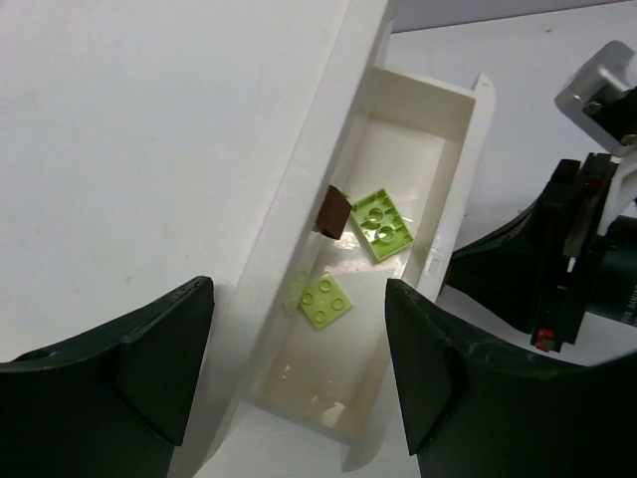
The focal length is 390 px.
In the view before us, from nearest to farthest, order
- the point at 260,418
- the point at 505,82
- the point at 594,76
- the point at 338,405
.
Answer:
the point at 594,76, the point at 338,405, the point at 260,418, the point at 505,82

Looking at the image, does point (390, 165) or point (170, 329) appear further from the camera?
point (390, 165)

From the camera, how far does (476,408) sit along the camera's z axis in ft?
0.218

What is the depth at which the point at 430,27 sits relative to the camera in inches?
17.00

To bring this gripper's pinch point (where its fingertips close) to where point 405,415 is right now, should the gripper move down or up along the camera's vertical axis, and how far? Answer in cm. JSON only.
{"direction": "down", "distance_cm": 3.5}

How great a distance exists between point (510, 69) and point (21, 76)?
436 millimetres

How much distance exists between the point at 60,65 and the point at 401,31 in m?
0.371

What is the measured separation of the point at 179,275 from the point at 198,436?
60mm

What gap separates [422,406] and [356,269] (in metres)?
0.207

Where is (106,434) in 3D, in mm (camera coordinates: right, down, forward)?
(-39, 37, 74)

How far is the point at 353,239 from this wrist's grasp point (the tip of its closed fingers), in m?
0.164

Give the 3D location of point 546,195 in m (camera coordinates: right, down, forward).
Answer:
(0.121, -0.024, 0.199)

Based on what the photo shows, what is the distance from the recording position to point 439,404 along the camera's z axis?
85mm

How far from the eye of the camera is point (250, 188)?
0.520 feet

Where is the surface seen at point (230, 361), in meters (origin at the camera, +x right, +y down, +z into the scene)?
(-0.027, 0.041, 0.133)

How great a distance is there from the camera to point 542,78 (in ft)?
1.354

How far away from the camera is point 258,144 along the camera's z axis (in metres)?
0.162

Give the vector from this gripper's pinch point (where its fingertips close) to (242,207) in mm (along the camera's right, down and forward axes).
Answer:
(-22, -31, 8)

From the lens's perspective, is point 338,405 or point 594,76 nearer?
point 594,76

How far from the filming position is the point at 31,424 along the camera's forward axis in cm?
5.6

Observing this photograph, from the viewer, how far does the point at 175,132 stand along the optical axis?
166 mm

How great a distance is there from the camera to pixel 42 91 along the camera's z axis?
0.173m

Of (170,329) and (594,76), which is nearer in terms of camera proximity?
(170,329)

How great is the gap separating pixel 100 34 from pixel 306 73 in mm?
98

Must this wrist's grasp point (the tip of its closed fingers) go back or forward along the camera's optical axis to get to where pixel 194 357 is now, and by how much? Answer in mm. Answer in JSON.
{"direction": "back", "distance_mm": 22}

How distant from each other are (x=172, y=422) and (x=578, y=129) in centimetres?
46.3

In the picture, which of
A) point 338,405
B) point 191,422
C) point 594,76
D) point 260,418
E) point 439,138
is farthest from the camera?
point 260,418
